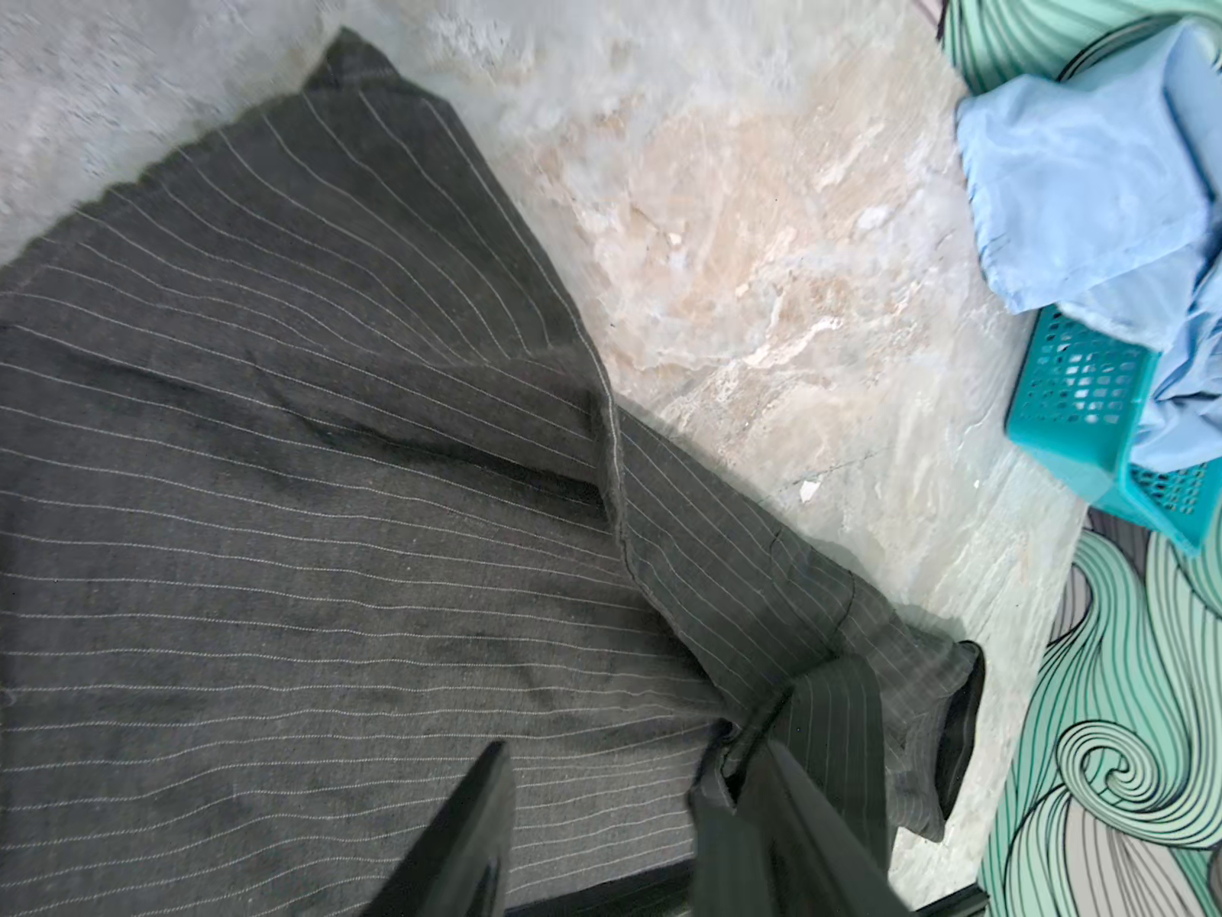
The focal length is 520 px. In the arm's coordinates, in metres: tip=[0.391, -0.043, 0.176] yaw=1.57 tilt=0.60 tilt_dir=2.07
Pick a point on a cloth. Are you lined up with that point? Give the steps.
Cloth: at (326, 542)
Where the gripper would land, going straight down: (439, 531)
Gap right in the picture ≈ -0.043 m
Gap up in the picture ≈ 0.002 m
Picture right, in the arm's axes = (cos(yaw), sin(yaw)) = (cos(1.57), sin(1.57)) = (0.001, 1.000)
Picture up, in the arm's axes = (-sin(yaw), cos(yaw)) = (-1.000, 0.001)
Move = gap right · picture right + gap up · picture up = -0.043 · (0.001, 1.000) + 0.002 · (-1.000, 0.001) = (-0.002, -0.043) m
Goal = tip + move = (0.391, -0.043) + (-0.002, -0.043) = (0.389, -0.086) m
Length of the move = √((-0.002)² + (-0.043)²) = 0.043 m
Lined up (within 0.02 m)? 0.043 ≥ 0.02, so no
